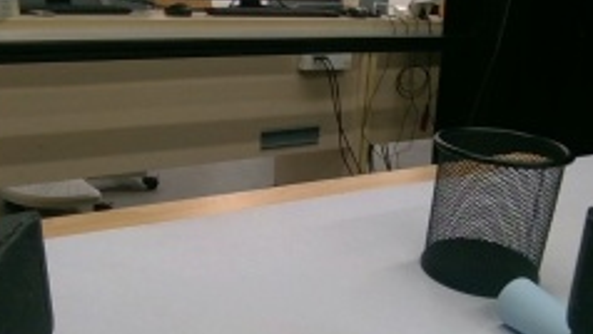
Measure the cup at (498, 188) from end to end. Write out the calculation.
Real size ≈ 12.4 cm
Endpoints: (487, 296), (505, 130)
Size in pixels = √((505 − 487)² + (296 − 130)²) = 167 px
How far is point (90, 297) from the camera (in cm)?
35.5
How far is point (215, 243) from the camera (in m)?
0.439
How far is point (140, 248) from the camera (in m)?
0.429
